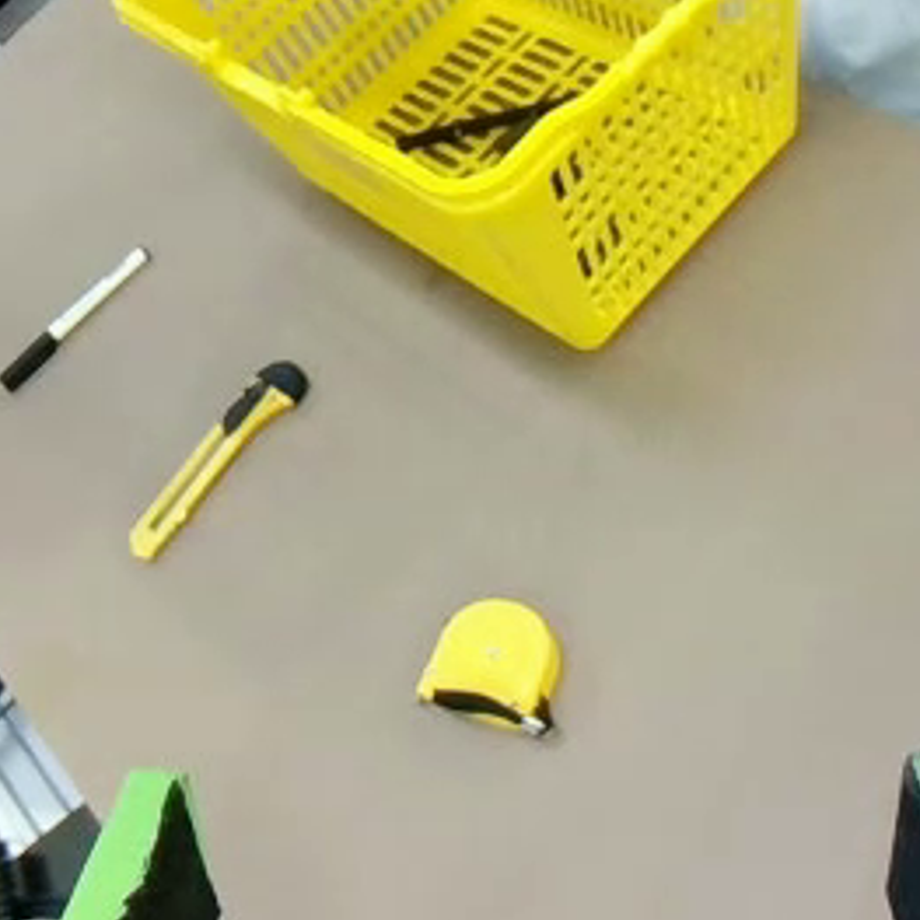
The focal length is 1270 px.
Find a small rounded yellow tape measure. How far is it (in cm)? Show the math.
Location: (494, 666)
Opposite edges: (439, 642), (558, 682)
Apparent size = √((558 − 439)² + (682 − 642)²) = 126 px
True size ≈ 6.1 cm
Distance = focal length × true size ÷ apparent size = 1270 × 6.1 ÷ 126 = 61.5 cm
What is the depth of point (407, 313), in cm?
74.8
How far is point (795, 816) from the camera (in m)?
0.534
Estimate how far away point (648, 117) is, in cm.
57.9
